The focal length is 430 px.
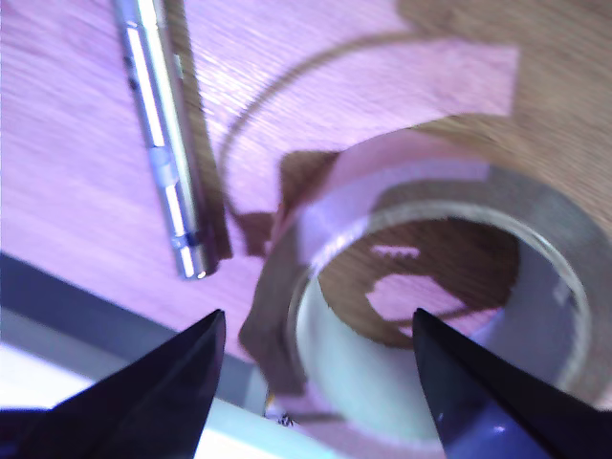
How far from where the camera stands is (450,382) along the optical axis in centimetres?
10.3

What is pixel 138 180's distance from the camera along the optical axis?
0.174 m

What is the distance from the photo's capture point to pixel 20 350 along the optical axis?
20.9 cm

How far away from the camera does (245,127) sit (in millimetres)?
162

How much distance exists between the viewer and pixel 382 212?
0.383 ft

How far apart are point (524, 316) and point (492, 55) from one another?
92mm

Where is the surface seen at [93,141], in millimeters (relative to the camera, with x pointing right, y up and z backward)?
(-85, 35, -171)

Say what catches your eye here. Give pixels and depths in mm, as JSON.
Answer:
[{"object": "torch", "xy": [162, 135], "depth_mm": 152}]

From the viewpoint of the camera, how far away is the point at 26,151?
175mm

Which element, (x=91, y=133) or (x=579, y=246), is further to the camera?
(x=91, y=133)

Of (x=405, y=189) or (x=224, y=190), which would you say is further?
(x=224, y=190)

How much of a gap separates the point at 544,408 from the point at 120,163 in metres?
0.161

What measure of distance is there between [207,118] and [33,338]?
0.477 feet

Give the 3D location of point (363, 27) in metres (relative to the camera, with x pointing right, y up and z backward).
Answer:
(0.018, 0.068, -0.147)

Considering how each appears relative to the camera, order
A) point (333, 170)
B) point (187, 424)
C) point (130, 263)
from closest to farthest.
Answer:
1. point (187, 424)
2. point (333, 170)
3. point (130, 263)

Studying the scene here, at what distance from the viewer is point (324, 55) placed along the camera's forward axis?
0.151 m

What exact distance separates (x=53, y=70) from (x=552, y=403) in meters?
0.187

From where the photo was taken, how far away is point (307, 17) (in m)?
0.148
